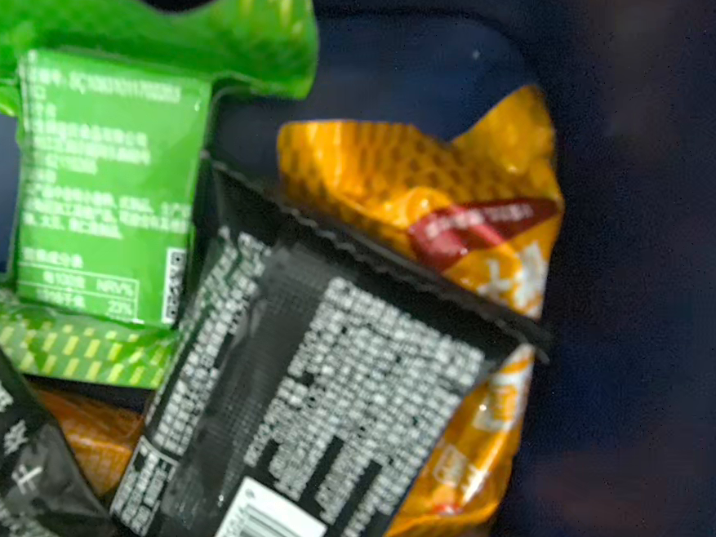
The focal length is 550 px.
From the lens, the point at [629, 11] is about 0.084 m away.
Along the camera's viewing axis, the point at [105, 156] is 0.088 m out.
The scene depth at the point at [233, 397] is 0.084 m.
